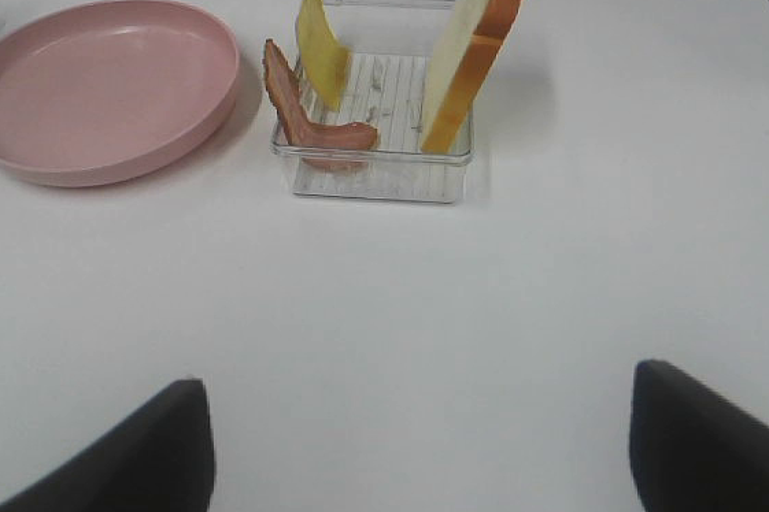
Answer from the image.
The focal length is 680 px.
Query: On which side of the gripper's jaws does the bread slice seen at (485, 7) appear in the photo, left or right?
Result: right
Query: With the bread slice seen at (485, 7) as the goal, is the required motion of the bacon strip seen at (281, 85) to the left or to the right in the image?
Result: right
Query: If the bacon strip seen at (281, 85) is your reference, is the bread slice seen at (485, 7) up or down in this image?
Result: up
Query: Is advancing the gripper 6.6 in enough to take its fingertips past the bacon strip seen at (281, 85)? Yes or no?
Result: no
